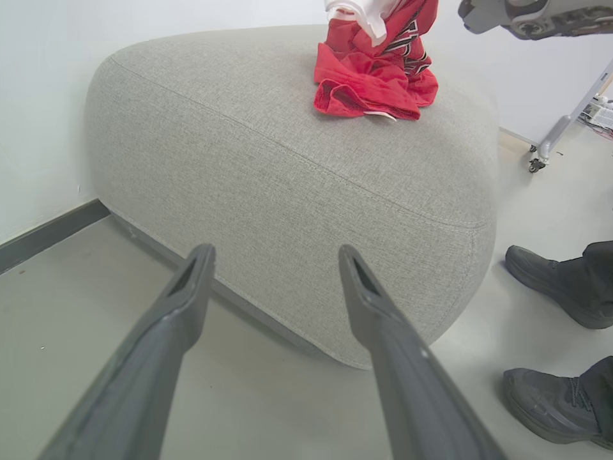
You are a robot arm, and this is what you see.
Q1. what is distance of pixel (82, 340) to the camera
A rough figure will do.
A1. 41 cm.

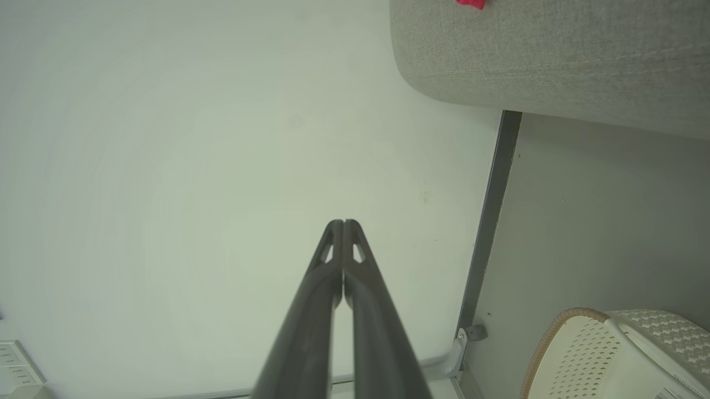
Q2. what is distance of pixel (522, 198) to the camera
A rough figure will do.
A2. 63 cm.

